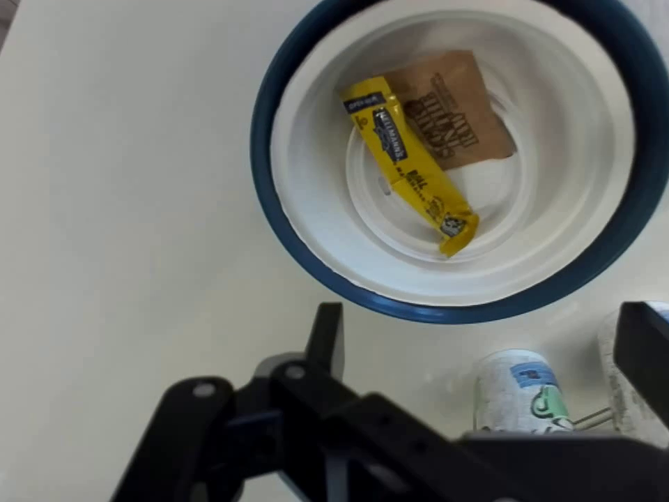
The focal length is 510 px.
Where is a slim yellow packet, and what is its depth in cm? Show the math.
Location: (414, 169)
Edge pixels: (355, 84), (464, 247)
Size in pixels = sqrt((464 - 355)^2 + (247 - 84)^2) = 196 px
Physical size ≈ 9.5 cm
Distance = focal length * physical size / size in pixels = 510 * 9.5 / 196 = 24.7 cm
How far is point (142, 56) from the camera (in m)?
0.26
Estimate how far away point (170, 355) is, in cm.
41.8
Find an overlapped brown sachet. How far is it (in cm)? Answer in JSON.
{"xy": [463, 112], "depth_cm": 22.8}
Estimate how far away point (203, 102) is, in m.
0.27
